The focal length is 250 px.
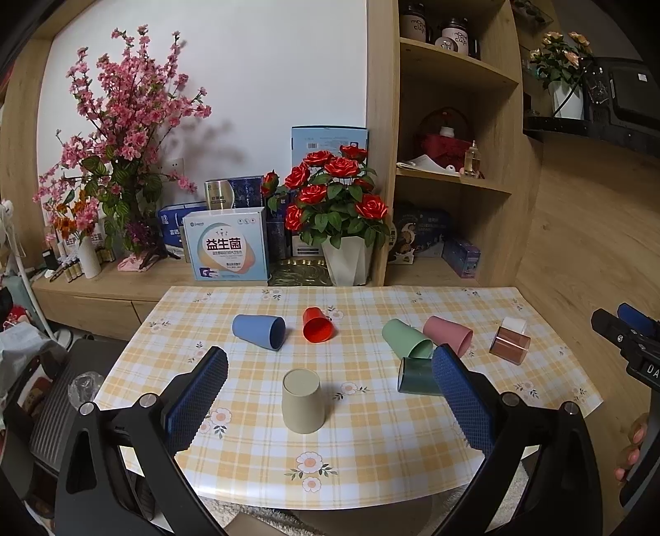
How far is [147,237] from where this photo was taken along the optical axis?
0.911 metres

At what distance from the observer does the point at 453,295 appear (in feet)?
2.423

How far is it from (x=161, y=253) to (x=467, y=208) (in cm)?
134.9

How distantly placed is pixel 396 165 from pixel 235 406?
65.3 cm

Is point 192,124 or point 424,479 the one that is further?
point 192,124

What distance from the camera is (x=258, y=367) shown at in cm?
48.2

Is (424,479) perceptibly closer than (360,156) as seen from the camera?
Yes

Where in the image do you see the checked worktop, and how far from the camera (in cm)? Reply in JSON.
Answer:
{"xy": [371, 453], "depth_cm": 32.3}

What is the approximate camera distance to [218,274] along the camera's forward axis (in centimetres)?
82.7

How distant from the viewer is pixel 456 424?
35.5 centimetres

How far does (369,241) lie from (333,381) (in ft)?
1.167

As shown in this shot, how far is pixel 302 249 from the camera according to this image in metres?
1.002

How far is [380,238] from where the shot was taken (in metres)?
0.652

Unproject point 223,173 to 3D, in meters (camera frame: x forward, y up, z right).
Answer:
(0.941, 0.419, -0.440)

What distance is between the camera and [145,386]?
0.390m

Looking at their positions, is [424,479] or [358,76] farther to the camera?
[358,76]

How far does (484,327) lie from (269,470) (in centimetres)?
61.6

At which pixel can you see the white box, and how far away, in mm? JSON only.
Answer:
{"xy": [226, 246], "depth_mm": 782}

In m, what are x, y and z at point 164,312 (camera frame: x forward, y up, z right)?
(0.615, -0.111, -0.472)

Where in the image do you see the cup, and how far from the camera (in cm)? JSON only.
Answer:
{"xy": [302, 405], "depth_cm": 32.3}
